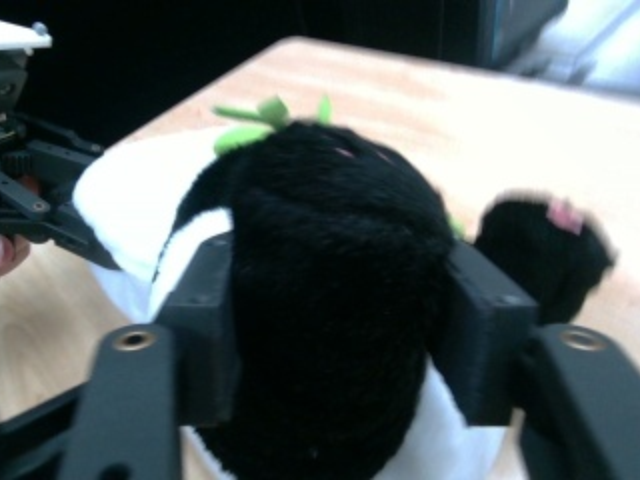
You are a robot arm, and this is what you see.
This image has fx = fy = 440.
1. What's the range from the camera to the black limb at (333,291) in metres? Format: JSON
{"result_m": 0.078}
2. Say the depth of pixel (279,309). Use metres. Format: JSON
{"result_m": 0.080}
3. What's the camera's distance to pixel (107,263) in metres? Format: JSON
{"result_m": 0.208}
